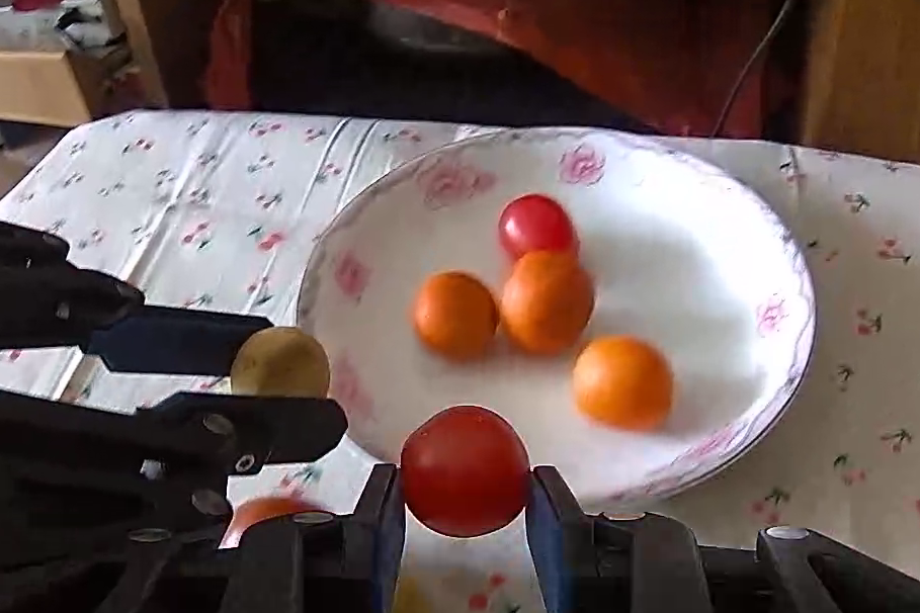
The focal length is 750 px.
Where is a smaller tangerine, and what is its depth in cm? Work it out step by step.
Location: (456, 317)
Edges: (414, 299), (496, 330)
Span in pixels = √((496 − 414)² + (330 − 299)²) = 88 px
Real span ≈ 3.1 cm
Depth = focal length × real span / span in pixels = 750 × 3.1 / 88 = 26.4 cm
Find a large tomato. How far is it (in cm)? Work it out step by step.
Location: (463, 467)
Edges: (465, 406), (465, 536)
Span in pixels = 536 − 406 = 130 px
Real span ≈ 2.6 cm
Depth = focal length × real span / span in pixels = 750 × 2.6 / 130 = 15.0 cm
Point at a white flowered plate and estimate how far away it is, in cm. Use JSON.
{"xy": [693, 262], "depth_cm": 29.1}
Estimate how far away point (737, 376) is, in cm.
24.6
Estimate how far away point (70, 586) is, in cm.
7.2
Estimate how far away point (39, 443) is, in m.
0.116
